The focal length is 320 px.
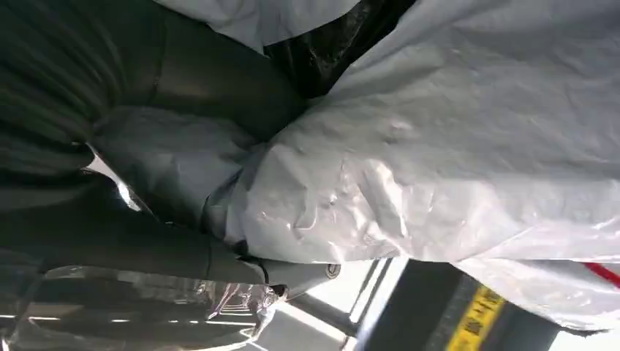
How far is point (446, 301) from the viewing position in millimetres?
299

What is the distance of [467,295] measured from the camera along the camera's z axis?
29.6 centimetres

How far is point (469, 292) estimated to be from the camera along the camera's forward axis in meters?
0.30

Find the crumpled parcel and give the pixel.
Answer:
(453, 168)

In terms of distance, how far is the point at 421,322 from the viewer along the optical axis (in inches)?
11.93
